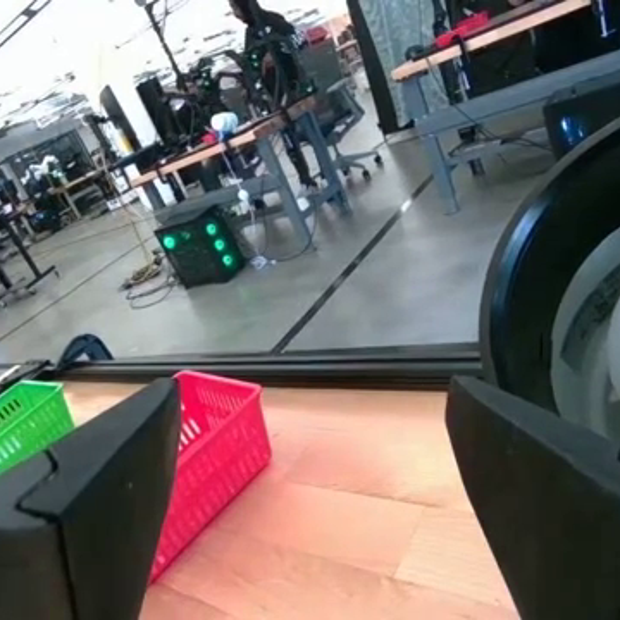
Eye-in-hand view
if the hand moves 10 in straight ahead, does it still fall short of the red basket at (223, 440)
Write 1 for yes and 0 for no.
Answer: 0
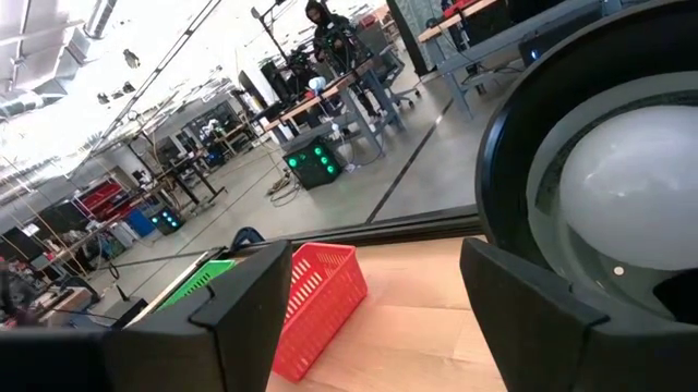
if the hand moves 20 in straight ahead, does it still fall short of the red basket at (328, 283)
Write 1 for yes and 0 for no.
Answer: 0
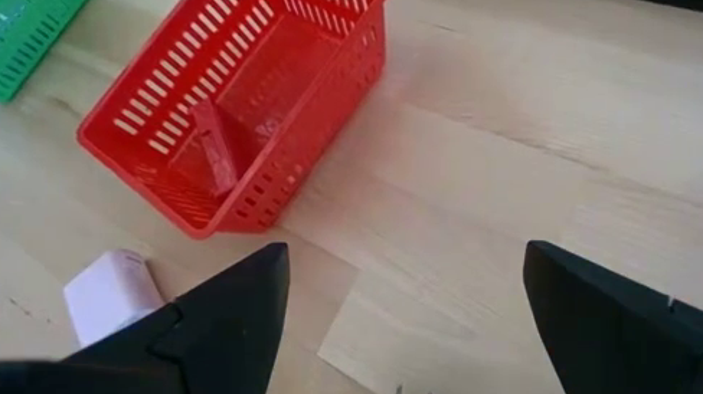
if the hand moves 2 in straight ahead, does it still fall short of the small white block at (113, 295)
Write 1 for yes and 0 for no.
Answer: 1
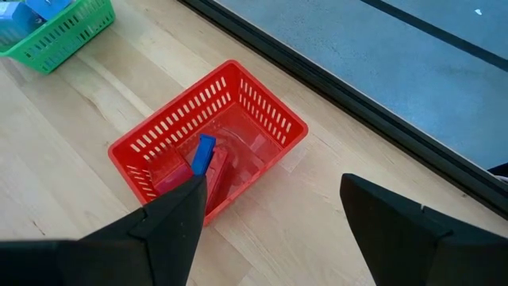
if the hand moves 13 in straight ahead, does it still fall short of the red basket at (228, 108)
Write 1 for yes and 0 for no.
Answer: 0
